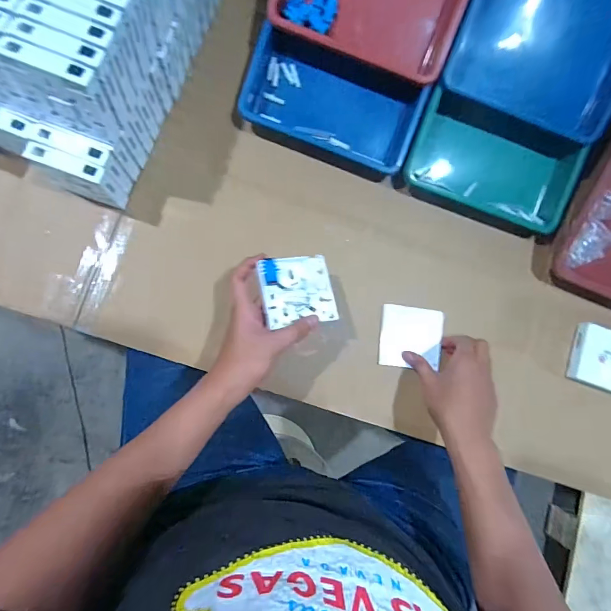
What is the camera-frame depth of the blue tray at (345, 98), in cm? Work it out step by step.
Opposite edges: (246, 69), (412, 136)
Real size parallel to the image plane ≈ 25.3 cm
Size in pixels = sqrt((412 - 246)^2 + (136 - 69)^2) = 179 px
Focal length ≈ 370 px
Depth = focal length * real size / size in pixels = 370 * 25.3 / 179 = 52.3 cm
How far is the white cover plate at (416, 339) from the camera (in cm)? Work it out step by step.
Opposite edges: (380, 332), (442, 338)
Real size parallel to the image plane ≈ 8.9 cm
Size in pixels = sqrt((442 - 380)^2 + (338 - 332)^2) = 62 px
Depth = focal length * real size / size in pixels = 370 * 8.9 / 62 = 53.1 cm
